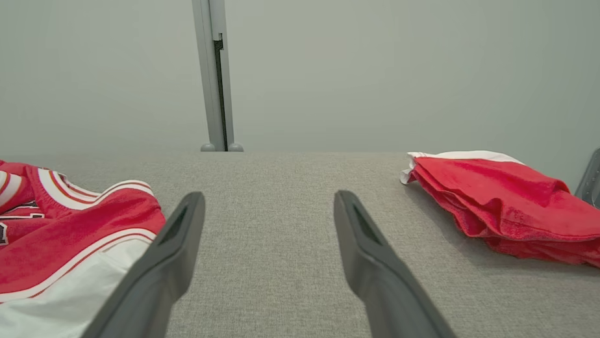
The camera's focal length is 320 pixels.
measured depth of the folded red garment located at column 523, row 207: 10.6 inches.
nearer item, the spot at pixel column 291, row 178 vs the spot at pixel column 499, row 97: The spot at pixel column 291, row 178.
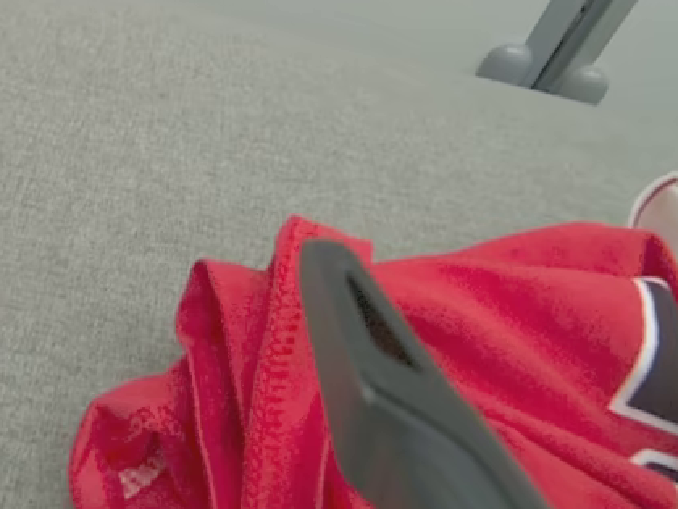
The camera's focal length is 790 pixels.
measured depth of the red jersey located at column 518, row 367: 7.1 inches.
nearer item, the spot at pixel column 149, row 231 vs the spot at pixel column 662, row 446: The spot at pixel column 662, row 446.
